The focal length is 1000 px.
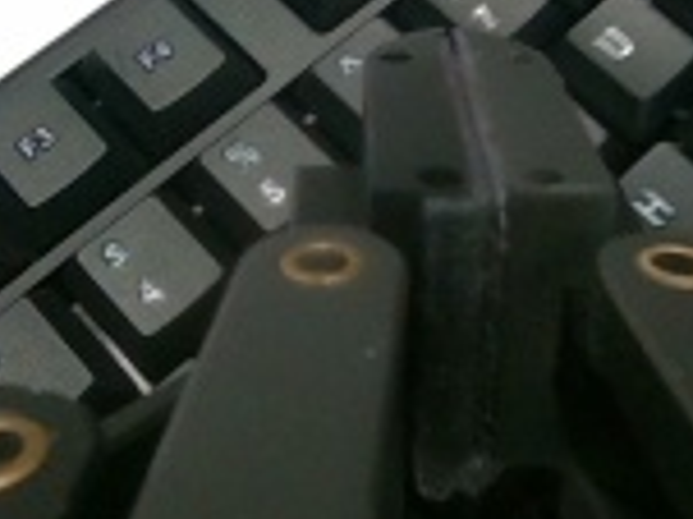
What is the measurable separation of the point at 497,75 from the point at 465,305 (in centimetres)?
2.6

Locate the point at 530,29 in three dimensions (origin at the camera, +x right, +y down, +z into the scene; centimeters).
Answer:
(2.5, -3.1, 13.2)

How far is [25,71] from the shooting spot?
0.131 metres

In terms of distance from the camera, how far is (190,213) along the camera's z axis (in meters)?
0.123

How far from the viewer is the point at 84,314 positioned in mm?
120

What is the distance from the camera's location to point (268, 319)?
7.3 cm

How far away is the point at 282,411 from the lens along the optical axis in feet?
0.211

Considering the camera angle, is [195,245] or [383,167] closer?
[383,167]

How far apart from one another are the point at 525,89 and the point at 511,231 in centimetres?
2.0

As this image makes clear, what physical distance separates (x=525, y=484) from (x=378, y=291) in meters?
0.045

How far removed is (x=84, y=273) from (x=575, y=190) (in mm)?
62

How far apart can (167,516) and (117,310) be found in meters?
0.063

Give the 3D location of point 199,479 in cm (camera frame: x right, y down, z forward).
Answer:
(-0.9, 1.3, 5.9)

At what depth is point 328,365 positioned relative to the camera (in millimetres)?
69

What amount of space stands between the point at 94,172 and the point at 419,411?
0.181ft

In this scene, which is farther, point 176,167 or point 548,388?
point 176,167

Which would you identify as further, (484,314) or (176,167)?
(176,167)

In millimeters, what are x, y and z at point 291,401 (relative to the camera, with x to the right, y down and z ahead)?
(-3, 9, 65)

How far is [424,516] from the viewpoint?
0.110 m

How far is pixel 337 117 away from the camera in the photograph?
0.128 meters

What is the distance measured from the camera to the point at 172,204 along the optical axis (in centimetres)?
12.3
